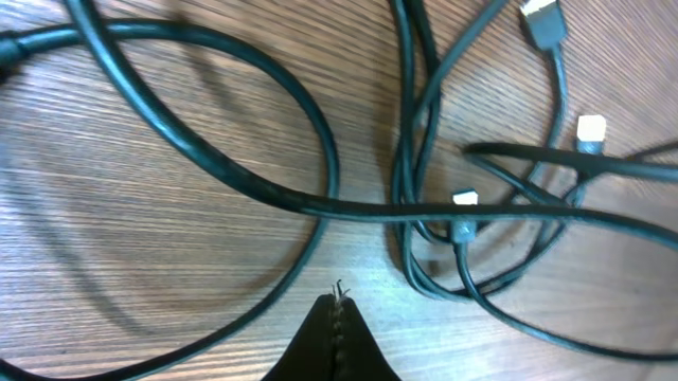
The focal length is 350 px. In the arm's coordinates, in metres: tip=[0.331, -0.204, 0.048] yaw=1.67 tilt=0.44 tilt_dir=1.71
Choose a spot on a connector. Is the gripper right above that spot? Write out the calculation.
Connector: at (545, 25)
Going straight down, the gripper lands at: (275, 214)
Error right in the picture ≈ 0.125 m
Error up in the picture ≈ 0.074 m
Picture right, in the arm's axes = (cos(yaw), sin(yaw)) = (cos(1.67), sin(1.67)) = (-0.099, 0.995)
Picture up, in the arm's axes = (-sin(yaw), cos(yaw)) = (-0.995, -0.099)
Move = error right × picture right + error up × picture up = 0.125 × (-0.099, 0.995) + 0.074 × (-0.995, -0.099) = (-0.086, 0.117) m
Target = tip + move = (0.331, -0.204) + (-0.086, 0.117) = (0.245, -0.087) m
Distance to move = √((-0.086)² + 0.117²) = 0.145 m
Lined up (within 0.02 m)? 0.145 ≥ 0.02, so no
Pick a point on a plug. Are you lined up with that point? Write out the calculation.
Plug: at (462, 238)
Going straight down, the gripper lands at: (275, 214)
Error right in the picture ≈ 0.093 m
Error up in the picture ≈ -0.027 m
Picture right, in the arm's axes = (cos(yaw), sin(yaw)) = (cos(1.67), sin(1.67)) = (-0.099, 0.995)
Picture up, in the arm's axes = (-sin(yaw), cos(yaw)) = (-0.995, -0.099)
Move = error right × picture right + error up × picture up = 0.093 × (-0.099, 0.995) + (-0.027) × (-0.995, -0.099) = (0.018, 0.095) m
Target = tip + move = (0.331, -0.204) + (0.018, 0.095) = (0.349, -0.109) m
Distance to move = √(0.018² + 0.095²) = 0.097 m
Lined up (within 0.02 m)? 0.097 ≥ 0.02, so no
